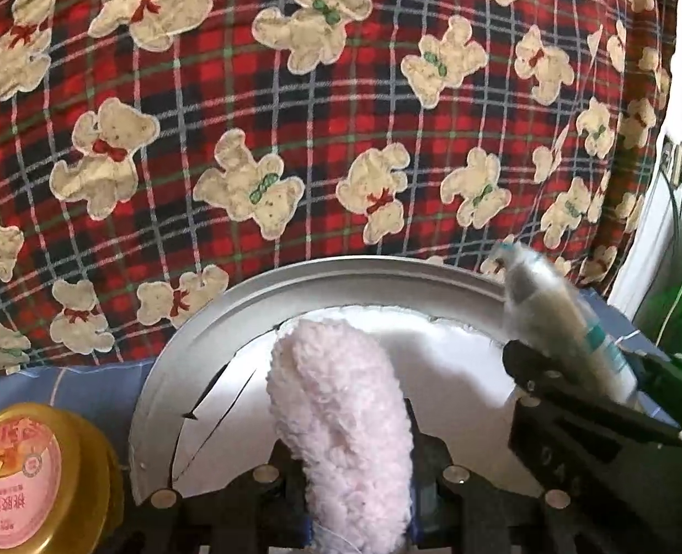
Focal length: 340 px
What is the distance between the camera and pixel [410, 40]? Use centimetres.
19.6 centimetres
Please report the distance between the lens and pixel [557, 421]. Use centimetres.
8.0 centimetres
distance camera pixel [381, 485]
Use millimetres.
67 millimetres
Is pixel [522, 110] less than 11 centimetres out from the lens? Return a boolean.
false
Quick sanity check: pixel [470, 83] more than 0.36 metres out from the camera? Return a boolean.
false
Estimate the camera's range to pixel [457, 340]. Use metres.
0.261 metres
